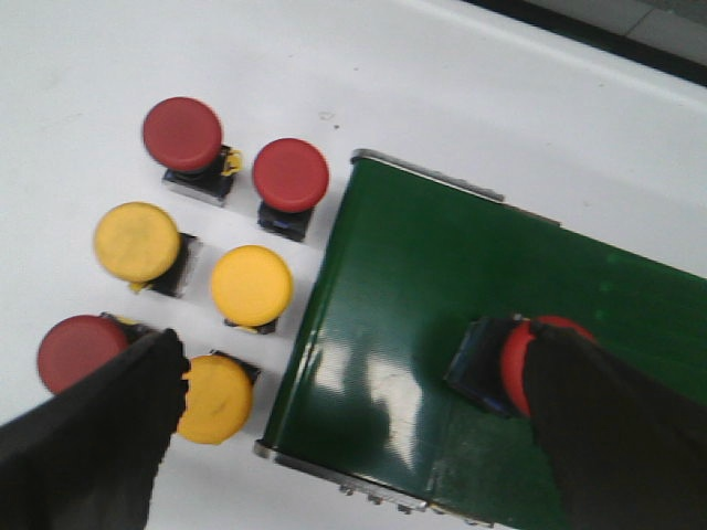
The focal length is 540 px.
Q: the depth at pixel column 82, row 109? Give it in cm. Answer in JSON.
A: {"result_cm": 33.7}
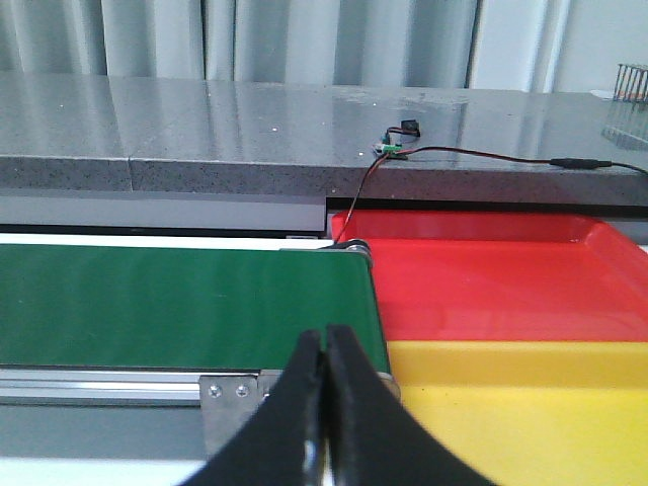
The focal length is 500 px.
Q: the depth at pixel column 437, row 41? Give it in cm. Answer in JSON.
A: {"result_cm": 119.0}
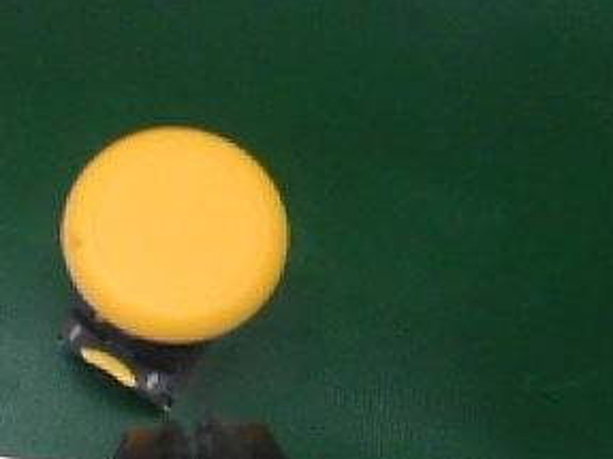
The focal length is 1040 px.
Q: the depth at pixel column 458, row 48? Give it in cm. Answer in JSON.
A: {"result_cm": 28.4}
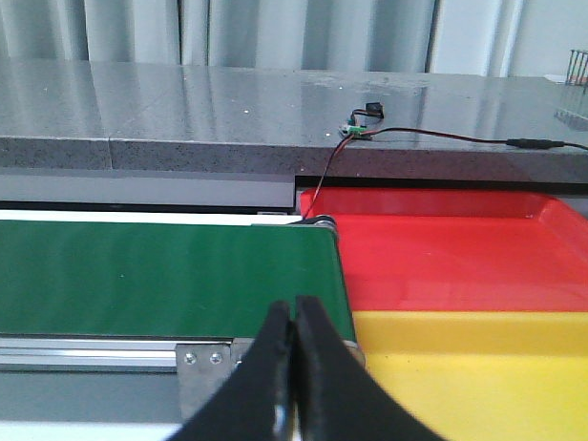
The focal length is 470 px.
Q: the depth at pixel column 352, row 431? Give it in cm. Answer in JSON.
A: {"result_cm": 6.3}
